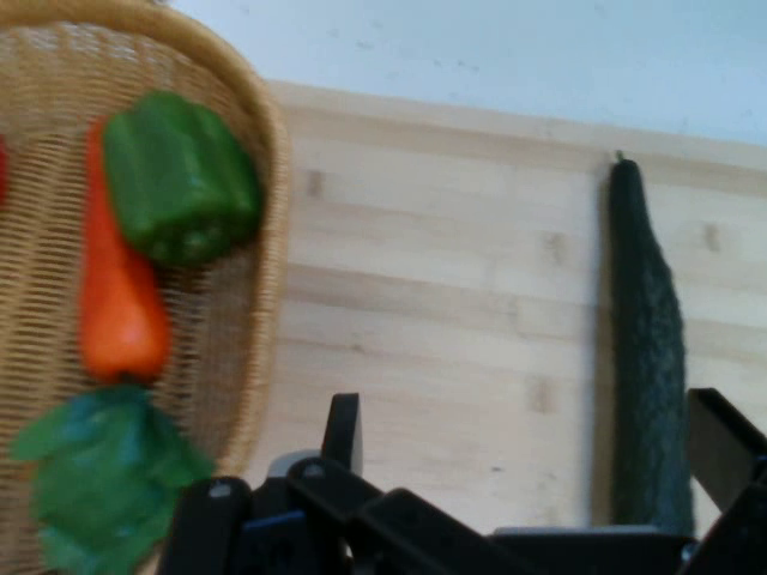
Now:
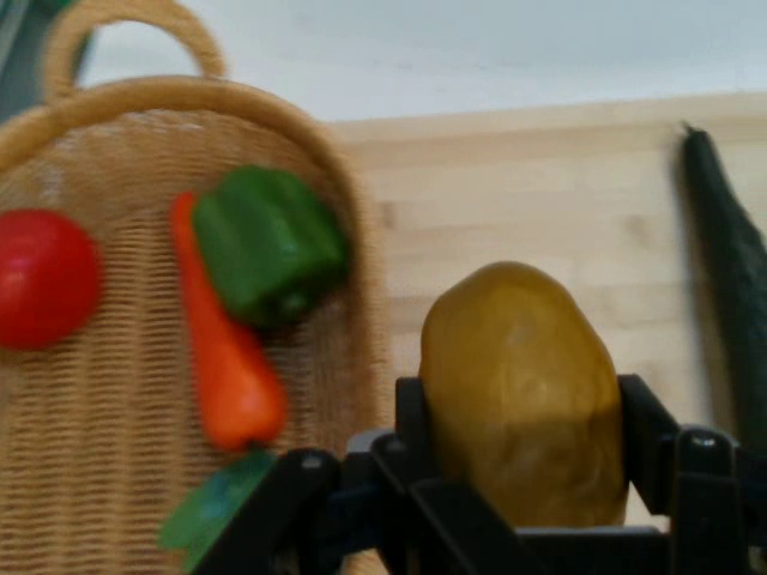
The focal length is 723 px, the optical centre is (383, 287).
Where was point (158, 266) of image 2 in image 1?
[68, 186]
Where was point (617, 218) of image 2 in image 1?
[538, 231]
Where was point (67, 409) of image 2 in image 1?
out of view
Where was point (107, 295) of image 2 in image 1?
[9, 204]
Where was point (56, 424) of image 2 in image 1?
out of view
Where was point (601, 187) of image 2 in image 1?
[529, 199]
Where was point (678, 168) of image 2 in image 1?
[606, 195]
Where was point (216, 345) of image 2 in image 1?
[106, 271]
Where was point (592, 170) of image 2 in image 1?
[524, 181]
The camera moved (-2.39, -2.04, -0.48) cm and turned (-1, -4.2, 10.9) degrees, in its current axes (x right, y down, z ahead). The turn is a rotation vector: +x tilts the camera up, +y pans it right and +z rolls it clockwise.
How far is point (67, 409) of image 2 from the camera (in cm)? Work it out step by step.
Match in image 1: out of view, so can't triangulate
Estimated depth: about 40.6 cm
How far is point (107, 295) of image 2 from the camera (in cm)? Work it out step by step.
Match in image 1: (9, 204)
Lens distortion: small
With the camera's turn undone = (9, 204) rotated by (1, 4.2, -10.9) degrees = (63, 259)
Shift in x = 63 - 107 = -44 px
Pixels from centre = 63 - 383 = -320 px
Depth = (focal length * move right - pixels from centre * move ahead) / shift = (723 * (-2.39) - (-320) * (-0.48)) / (-44) = (-1727.97 - 153.6) / (-44) = -1881.57 / (-44) = 42.8 cm
